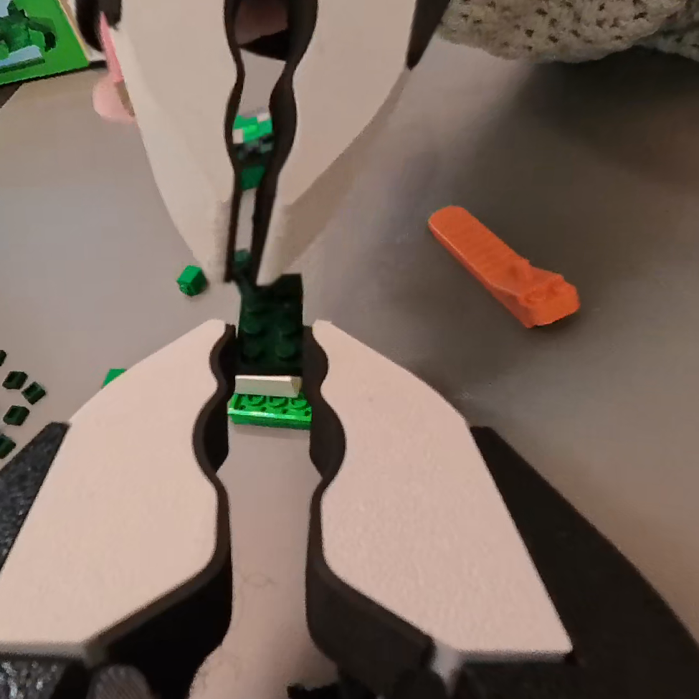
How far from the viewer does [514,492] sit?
0.086m

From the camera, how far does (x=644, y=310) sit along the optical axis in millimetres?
202

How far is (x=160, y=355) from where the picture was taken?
10.8 cm

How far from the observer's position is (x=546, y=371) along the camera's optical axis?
0.630 ft

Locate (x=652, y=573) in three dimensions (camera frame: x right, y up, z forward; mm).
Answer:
(70, -54, 150)

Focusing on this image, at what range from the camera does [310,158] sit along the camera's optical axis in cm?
12.3

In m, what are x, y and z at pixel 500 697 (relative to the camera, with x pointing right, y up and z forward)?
(0.015, -0.036, 0.061)

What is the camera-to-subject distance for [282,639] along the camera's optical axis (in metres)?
0.150

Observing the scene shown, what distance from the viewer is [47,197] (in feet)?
1.095

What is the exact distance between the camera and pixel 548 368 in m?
0.193

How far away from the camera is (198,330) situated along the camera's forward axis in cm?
11.7
